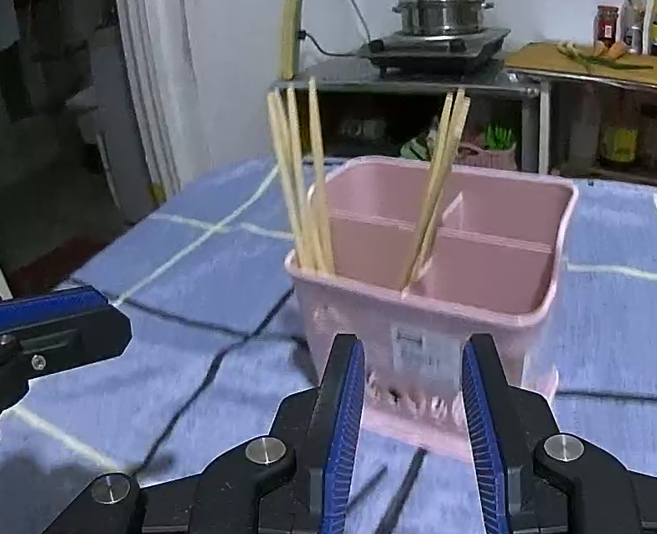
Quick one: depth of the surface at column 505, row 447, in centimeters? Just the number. 7.9
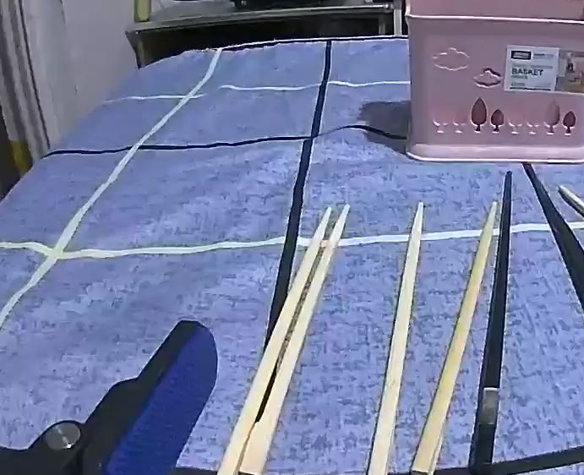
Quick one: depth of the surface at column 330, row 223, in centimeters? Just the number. 31.5
